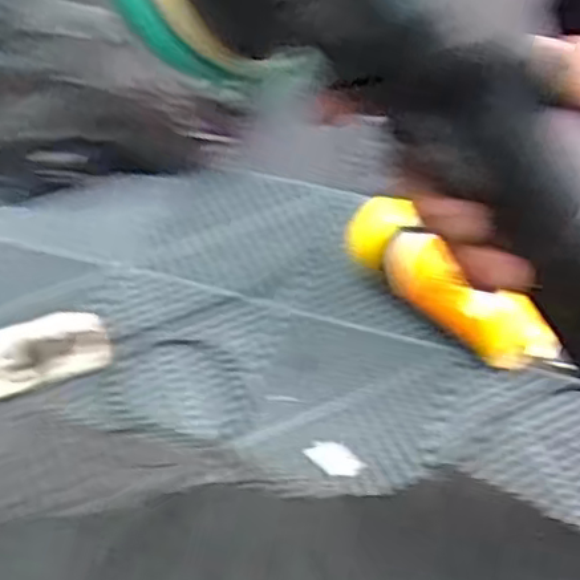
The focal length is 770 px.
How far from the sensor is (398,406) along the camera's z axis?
0.761 meters

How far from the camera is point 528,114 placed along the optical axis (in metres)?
0.282

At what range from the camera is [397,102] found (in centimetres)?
28.0

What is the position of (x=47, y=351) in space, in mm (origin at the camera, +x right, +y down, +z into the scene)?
(-238, 66, 800)

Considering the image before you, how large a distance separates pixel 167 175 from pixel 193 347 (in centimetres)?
24.5

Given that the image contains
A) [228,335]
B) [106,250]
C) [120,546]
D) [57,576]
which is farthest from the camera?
[106,250]

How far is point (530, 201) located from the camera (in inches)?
11.65

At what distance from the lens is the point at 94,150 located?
0.942 metres

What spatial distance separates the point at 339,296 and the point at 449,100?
1.952 ft

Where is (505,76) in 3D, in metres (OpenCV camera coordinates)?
(0.073, -0.069, 0.272)

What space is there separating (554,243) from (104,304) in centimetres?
65.5

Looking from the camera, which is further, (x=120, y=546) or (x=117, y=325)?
(x=117, y=325)

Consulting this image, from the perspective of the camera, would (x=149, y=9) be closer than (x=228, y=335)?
Yes

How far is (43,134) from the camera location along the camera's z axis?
36.15 inches

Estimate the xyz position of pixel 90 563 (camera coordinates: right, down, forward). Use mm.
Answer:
(-138, 191, 528)

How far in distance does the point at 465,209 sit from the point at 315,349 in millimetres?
526

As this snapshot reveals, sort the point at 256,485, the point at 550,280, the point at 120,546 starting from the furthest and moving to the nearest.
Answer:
the point at 256,485, the point at 120,546, the point at 550,280

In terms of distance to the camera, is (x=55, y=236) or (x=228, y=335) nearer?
(x=228, y=335)

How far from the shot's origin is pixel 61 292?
912 millimetres

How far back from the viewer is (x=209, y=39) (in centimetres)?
33.1

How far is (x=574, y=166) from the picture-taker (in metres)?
0.298

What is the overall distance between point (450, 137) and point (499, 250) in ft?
0.187

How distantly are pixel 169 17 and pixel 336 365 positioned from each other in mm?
514
